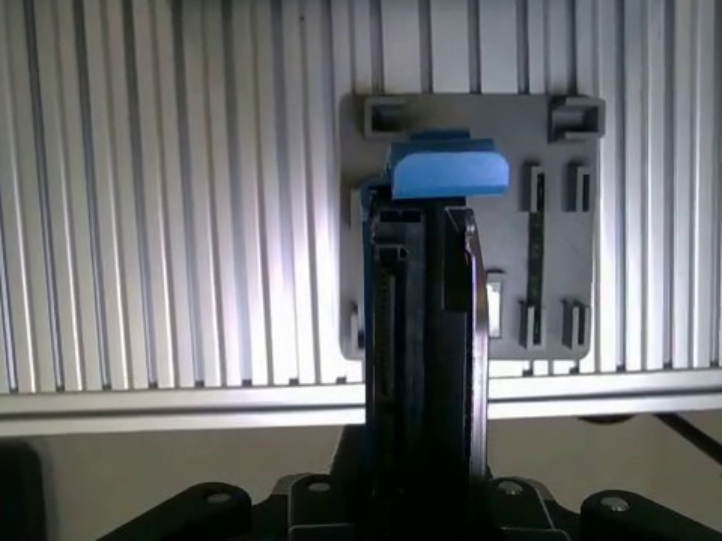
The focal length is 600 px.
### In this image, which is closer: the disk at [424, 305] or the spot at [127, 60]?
disk at [424, 305]

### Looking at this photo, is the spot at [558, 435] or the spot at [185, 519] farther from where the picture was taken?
spot at [558, 435]

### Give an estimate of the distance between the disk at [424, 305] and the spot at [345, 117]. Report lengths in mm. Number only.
391

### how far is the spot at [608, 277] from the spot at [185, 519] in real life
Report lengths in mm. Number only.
477

